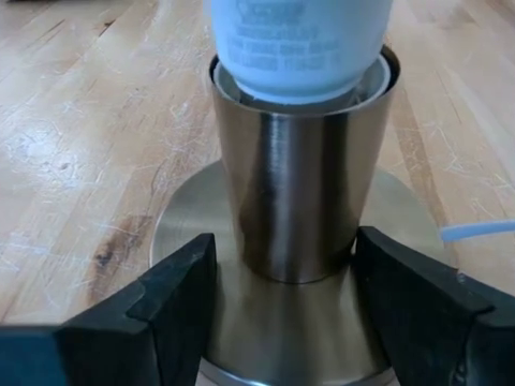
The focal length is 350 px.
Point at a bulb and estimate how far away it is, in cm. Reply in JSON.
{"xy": [298, 46], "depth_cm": 5.7}
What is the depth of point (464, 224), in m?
0.129
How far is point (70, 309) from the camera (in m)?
0.111
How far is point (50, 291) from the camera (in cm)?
11.6
